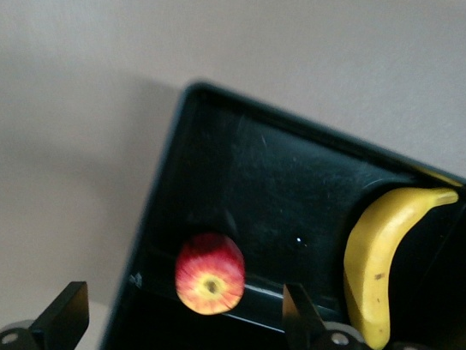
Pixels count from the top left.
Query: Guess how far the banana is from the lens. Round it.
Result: 31 centimetres
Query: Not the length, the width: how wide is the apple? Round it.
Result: 6 centimetres
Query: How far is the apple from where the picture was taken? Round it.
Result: 29 centimetres
